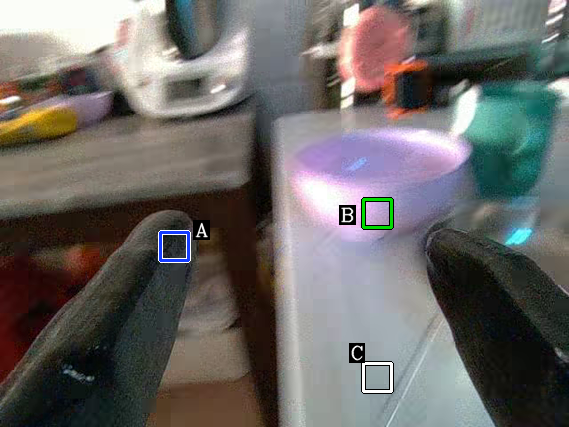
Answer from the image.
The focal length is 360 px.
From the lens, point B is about 0.263 m away.
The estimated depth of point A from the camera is 0.083 m.
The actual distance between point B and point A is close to 0.202 m.
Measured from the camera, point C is 0.184 m away.
